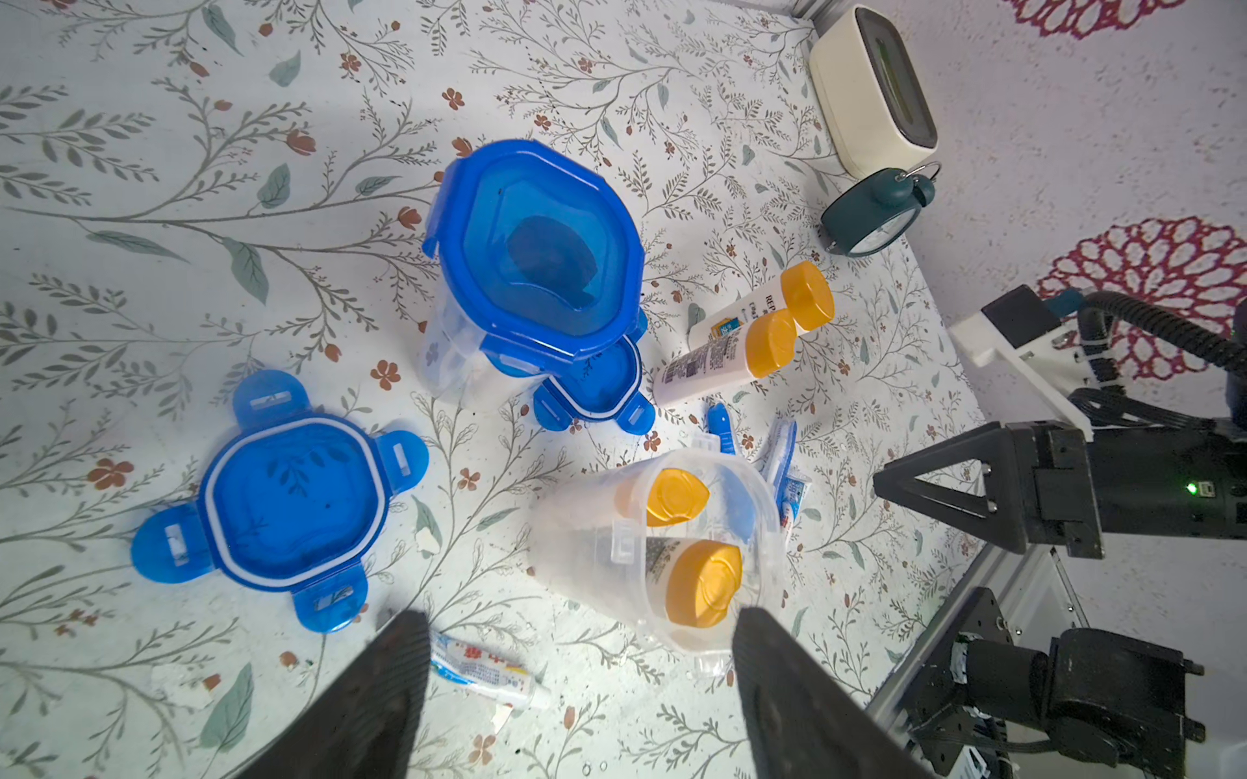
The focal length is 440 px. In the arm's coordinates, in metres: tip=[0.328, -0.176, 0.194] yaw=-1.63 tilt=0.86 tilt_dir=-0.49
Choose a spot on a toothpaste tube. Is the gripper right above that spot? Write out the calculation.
Toothpaste tube: at (465, 663)
Going straight down, the gripper lands at: (455, 567)
Gap right in the picture ≈ 0.008 m
Gap up in the picture ≈ -0.047 m
Picture right, in the arm's axes = (cos(yaw), sin(yaw)) = (cos(-1.63), sin(-1.63)) = (-0.059, -0.998)
Picture up, in the arm's axes = (-sin(yaw), cos(yaw)) = (0.998, -0.059)
Move = gap right · picture right + gap up · picture up = 0.008 · (-0.059, -0.998) + (-0.047) · (0.998, -0.059) = (-0.047, -0.005) m
Goal = tip + move = (0.328, -0.176) + (-0.047, -0.005) = (0.281, -0.181) m
Length of the move = √((-0.047)² + (-0.005)²) = 0.047 m
Lined up (within 0.02 m)? 0.047 ≥ 0.02, so no
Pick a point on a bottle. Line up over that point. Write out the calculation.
Bottle: at (755, 350)
Going straight down, the gripper lands at: (455, 567)
Gap right in the picture ≈ 0.149 m
Gap up in the picture ≈ 0.115 m
Picture right, in the arm's axes = (cos(yaw), sin(yaw)) = (cos(-1.63), sin(-1.63)) = (-0.059, -0.998)
Picture up, in the arm's axes = (-sin(yaw), cos(yaw)) = (0.998, -0.059)
Move = gap right · picture right + gap up · picture up = 0.149 · (-0.059, -0.998) + 0.115 · (0.998, -0.059) = (0.106, -0.155) m
Goal = tip + move = (0.328, -0.176) + (0.106, -0.155) = (0.434, -0.331) m
Length of the move = √(0.106² + (-0.155)²) = 0.188 m
Lined up before the move (within 0.02 m)? 0.188 ≥ 0.02, so no
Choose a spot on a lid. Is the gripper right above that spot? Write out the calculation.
Lid: at (534, 239)
Going straight down, the gripper lands at: (455, 567)
Gap right in the picture ≈ 0.001 m
Gap up in the picture ≈ 0.125 m
Picture right, in the arm's axes = (cos(yaw), sin(yaw)) = (cos(-1.63), sin(-1.63)) = (-0.059, -0.998)
Picture up, in the arm's axes = (-sin(yaw), cos(yaw)) = (0.998, -0.059)
Move = gap right · picture right + gap up · picture up = 0.001 · (-0.059, -0.998) + 0.125 · (0.998, -0.059) = (0.125, -0.008) m
Goal = tip + move = (0.328, -0.176) + (0.125, -0.008) = (0.453, -0.184) m
Length of the move = √(0.125² + (-0.008)²) = 0.125 m
Lined up (within 0.02 m)? 0.125 ≥ 0.02, so no
